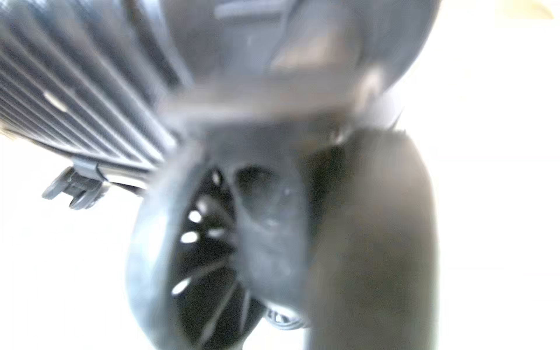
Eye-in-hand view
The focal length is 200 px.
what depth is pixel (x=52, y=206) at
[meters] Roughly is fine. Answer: 0.31 m.
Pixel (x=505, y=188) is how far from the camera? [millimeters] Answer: 202 mm.
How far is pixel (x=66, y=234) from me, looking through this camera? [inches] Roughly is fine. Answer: 11 in.
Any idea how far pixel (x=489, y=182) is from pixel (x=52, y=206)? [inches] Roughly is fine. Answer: 23 in.
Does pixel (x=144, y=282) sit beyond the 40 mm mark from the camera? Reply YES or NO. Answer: YES.
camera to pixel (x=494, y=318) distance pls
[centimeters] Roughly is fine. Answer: 15 cm.
